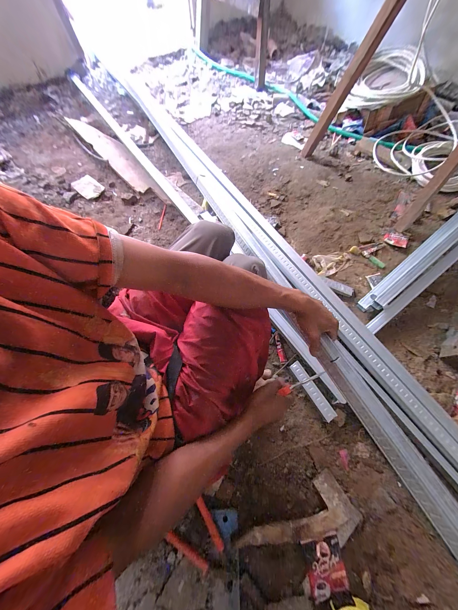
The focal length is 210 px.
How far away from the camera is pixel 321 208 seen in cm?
94.6

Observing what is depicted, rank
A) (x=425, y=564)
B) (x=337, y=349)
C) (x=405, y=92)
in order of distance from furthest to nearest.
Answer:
(x=405, y=92) > (x=425, y=564) > (x=337, y=349)

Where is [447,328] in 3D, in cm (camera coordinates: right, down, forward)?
(75.1, 8.2, 70.8)

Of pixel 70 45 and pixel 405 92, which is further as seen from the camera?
pixel 70 45

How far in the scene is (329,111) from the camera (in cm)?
91.5

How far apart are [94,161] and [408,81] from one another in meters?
1.573

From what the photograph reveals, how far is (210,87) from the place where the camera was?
4.266 feet

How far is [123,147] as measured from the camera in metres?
1.044

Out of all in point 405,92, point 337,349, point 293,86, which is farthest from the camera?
point 293,86

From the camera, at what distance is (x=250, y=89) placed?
4.227ft

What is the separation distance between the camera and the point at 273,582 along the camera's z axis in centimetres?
46.5

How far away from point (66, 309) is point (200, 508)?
58.0cm

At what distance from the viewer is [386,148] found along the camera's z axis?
108.5 centimetres

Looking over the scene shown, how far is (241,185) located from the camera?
39.91 inches

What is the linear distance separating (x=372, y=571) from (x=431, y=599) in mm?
121

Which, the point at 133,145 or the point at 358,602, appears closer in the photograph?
the point at 358,602

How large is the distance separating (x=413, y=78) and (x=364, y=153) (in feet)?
1.140

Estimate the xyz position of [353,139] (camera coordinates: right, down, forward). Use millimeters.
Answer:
(678, -902, 1126)

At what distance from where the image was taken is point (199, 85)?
127.7cm

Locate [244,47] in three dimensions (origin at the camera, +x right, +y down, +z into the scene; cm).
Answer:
(10.4, -171.6, 137.5)

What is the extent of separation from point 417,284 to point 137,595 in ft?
3.643

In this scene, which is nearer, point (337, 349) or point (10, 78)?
point (337, 349)

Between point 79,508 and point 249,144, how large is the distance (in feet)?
4.590
